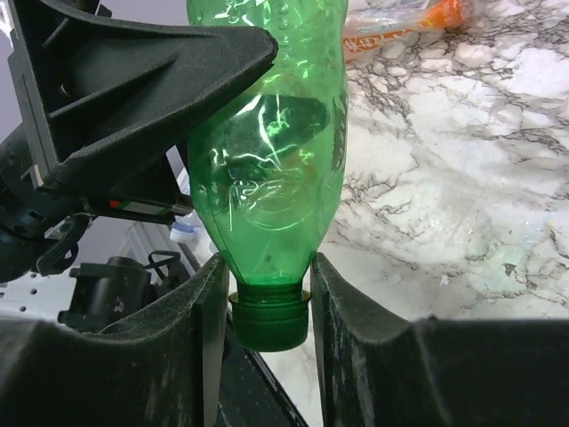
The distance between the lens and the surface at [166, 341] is 66 mm.
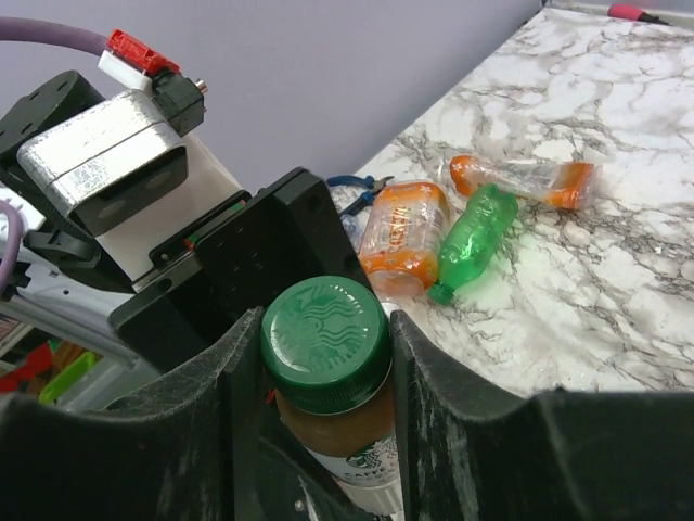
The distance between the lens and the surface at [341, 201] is 757 mm.
